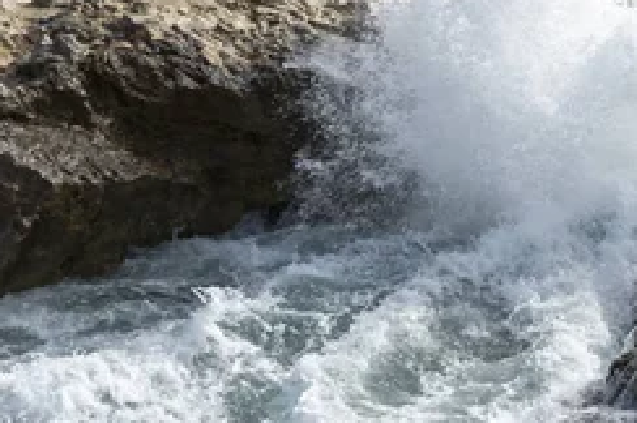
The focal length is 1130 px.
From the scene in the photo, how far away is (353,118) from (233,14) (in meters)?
1.67

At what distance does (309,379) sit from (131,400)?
4.10 feet

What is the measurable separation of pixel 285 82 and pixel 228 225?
1.54 metres

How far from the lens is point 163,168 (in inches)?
434

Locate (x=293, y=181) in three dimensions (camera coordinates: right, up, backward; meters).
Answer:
(-0.23, 0.30, -11.66)

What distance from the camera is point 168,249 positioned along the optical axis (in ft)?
36.2

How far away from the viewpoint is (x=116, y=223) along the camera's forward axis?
1076 cm

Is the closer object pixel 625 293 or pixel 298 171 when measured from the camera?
pixel 625 293

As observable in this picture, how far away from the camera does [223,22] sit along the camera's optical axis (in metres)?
11.9

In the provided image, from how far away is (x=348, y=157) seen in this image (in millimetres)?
11599

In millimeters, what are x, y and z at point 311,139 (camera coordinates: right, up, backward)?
(-50, 722, -11648)

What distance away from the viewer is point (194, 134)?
37.2ft

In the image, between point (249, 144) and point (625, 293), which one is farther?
point (249, 144)

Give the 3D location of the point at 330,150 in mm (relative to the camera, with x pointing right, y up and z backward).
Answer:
(133, 619, -11647)

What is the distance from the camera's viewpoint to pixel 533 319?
916cm

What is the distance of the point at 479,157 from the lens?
1119cm

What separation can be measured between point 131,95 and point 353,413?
4.41m

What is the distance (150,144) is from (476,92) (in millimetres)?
3236

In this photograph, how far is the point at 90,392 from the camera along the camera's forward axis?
27.4 ft

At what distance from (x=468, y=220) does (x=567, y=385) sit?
327 cm

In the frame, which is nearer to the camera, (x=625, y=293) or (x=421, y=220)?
(x=625, y=293)
